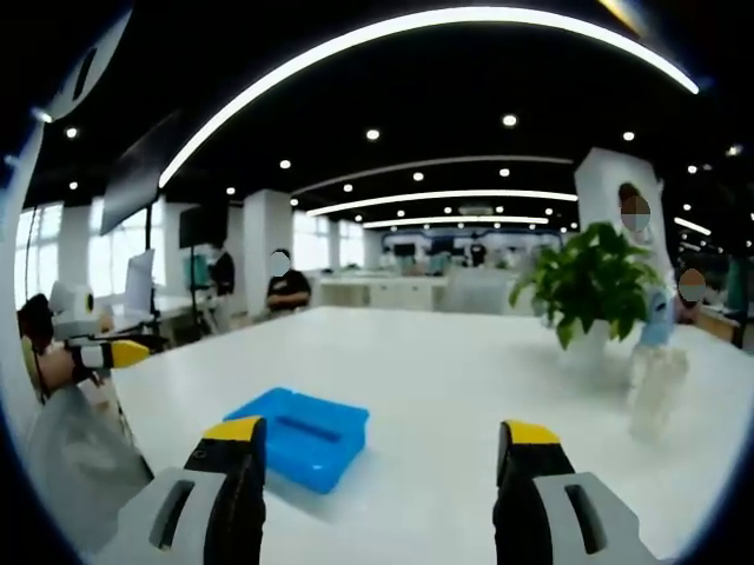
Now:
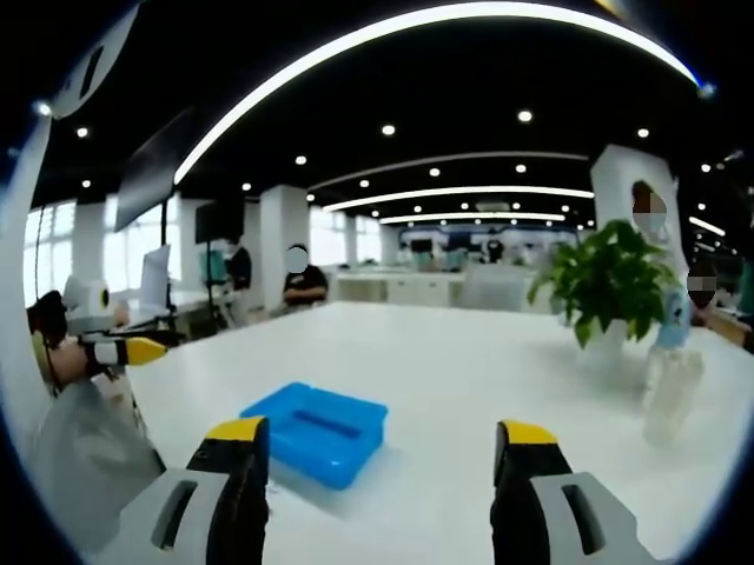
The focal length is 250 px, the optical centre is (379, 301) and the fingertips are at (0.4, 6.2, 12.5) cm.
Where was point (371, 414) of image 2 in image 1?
[352, 418]
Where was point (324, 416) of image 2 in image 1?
[305, 420]
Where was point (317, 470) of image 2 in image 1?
[300, 474]
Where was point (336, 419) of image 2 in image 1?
[317, 424]
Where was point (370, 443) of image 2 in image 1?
[351, 446]
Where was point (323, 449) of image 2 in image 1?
[305, 453]
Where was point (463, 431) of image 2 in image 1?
[446, 434]
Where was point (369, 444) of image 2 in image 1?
[350, 448]
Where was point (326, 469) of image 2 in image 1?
[309, 473]
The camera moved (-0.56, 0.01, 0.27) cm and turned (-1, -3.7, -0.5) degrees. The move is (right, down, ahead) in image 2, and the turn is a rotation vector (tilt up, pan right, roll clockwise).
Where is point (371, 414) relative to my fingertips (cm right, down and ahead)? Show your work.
In image 1: (352, 418)
Lens distortion: small
Corrected for the turn = (352, 418) rotated by (1, 3.7, 0.5) degrees = (367, 412)
Disparity in x = 367 − 371 = -4 px, too small to triangulate
Estimated depth ≈ 30.6 cm
Right of the camera ≈ -1.1 cm
Down from the camera ≈ 15.0 cm
From the fingertips = (right, down, depth) − fingertips = (-1.1, 15.0, 30.6) − (0.4, 6.2, 12.5) = (-1.5, 8.8, 18.1) cm
Would the fingertips close on that exact spot? no
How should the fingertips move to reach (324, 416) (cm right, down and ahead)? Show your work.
In image 1: (305, 420)
Lens distortion: too large to triangulate
Estimated depth ≈ 34.2 cm
Right of the camera ≈ -8.3 cm
Down from the camera ≈ 17.3 cm
From the fingertips = (right, down, depth) − fingertips = (-8.3, 17.3, 34.2) − (0.4, 6.2, 12.5) = (-8.7, 11.1, 21.7) cm
Would the fingertips close on that exact spot? no
